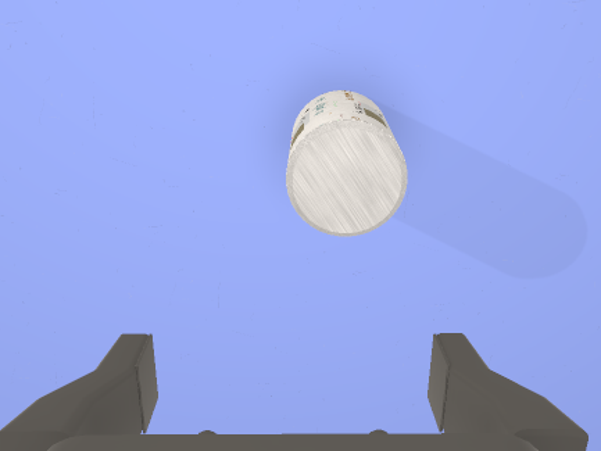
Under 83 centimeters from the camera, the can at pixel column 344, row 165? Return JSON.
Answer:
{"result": true}
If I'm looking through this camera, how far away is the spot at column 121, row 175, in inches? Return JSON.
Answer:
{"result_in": 19.1}
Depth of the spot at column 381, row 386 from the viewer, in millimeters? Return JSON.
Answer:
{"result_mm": 555}
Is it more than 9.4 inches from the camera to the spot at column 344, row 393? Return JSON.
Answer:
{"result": true}
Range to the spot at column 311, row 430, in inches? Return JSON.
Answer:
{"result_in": 22.7}
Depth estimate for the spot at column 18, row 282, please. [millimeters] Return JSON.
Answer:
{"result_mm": 523}
